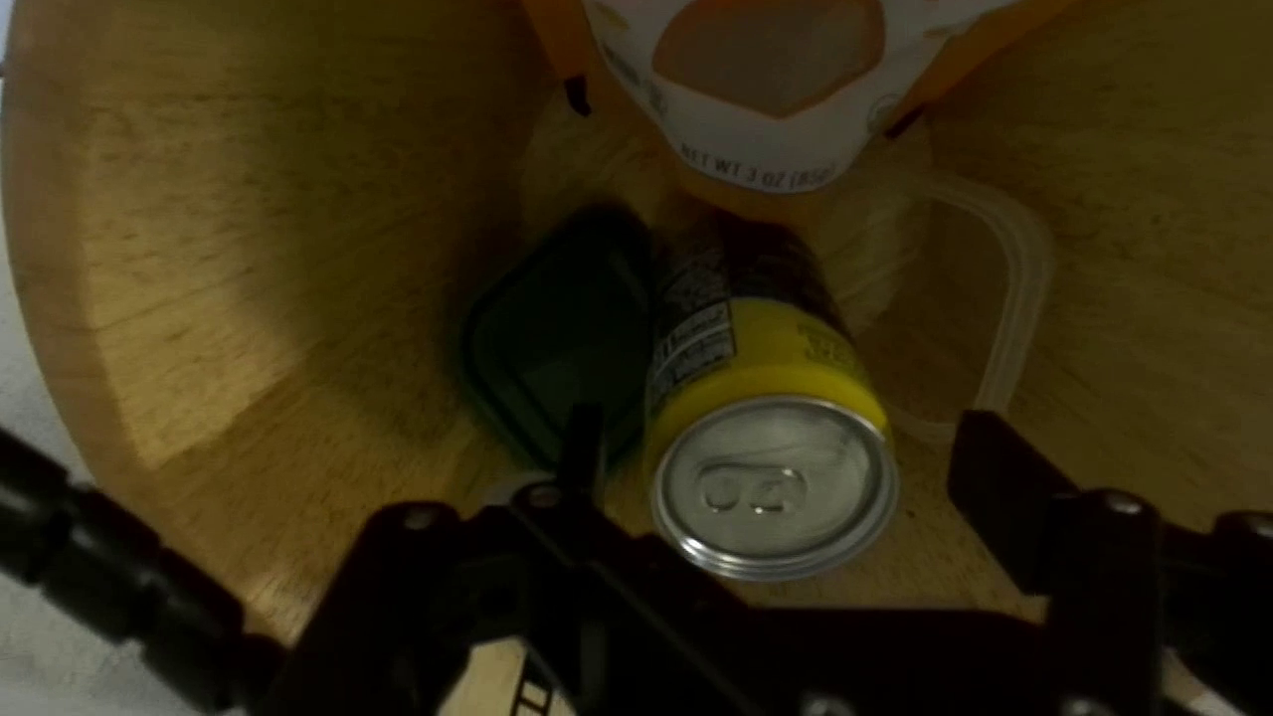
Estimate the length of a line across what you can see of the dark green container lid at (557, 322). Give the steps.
Physical size ~ 9.4 cm
Opposite edges: (544, 469), (567, 217)
Size in pixels = sqrt((567 - 544)**2 + (469 - 217)**2) = 253 px
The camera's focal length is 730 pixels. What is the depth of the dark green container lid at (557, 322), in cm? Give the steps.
Depth = focal length * physical size / size in pixels = 730 * 9.4 / 253 = 27.1 cm
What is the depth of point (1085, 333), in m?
0.224
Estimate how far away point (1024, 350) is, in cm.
24.2
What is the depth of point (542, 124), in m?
0.263
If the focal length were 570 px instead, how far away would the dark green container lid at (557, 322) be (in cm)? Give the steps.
Depth = focal length * physical size / size in pixels = 570 * 9.4 / 253 = 21.2 cm
